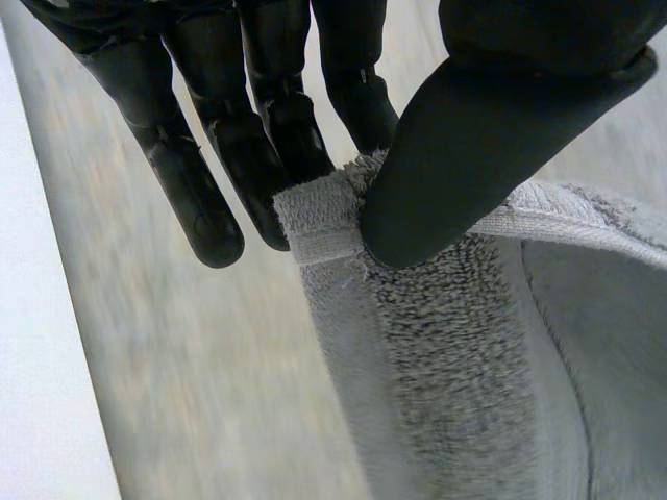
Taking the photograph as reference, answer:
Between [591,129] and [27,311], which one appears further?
[591,129]

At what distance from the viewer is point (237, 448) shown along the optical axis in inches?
20.49

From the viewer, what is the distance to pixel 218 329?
53.3 centimetres

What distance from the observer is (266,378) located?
529mm

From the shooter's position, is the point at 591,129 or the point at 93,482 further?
the point at 591,129

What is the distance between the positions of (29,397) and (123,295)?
5.87 inches

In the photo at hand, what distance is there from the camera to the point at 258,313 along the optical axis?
0.536m

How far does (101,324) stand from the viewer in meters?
0.529

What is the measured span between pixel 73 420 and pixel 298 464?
0.900 ft

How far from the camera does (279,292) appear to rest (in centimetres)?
53.9

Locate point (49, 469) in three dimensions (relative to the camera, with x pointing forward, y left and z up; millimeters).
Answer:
(429, 301, -228)

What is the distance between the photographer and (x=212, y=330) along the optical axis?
0.532m

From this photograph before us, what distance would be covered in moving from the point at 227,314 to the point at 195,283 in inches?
2.30

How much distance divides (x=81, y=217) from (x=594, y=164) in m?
0.709

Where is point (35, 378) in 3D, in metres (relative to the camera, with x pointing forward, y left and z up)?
(0.447, 0.329, -0.138)

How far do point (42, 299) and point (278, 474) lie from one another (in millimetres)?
362

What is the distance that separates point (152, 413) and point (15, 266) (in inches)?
9.42

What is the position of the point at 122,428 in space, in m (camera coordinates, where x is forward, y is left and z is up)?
(0.518, 0.271, -0.224)

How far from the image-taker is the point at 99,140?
550mm

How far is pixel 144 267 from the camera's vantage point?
1.761ft
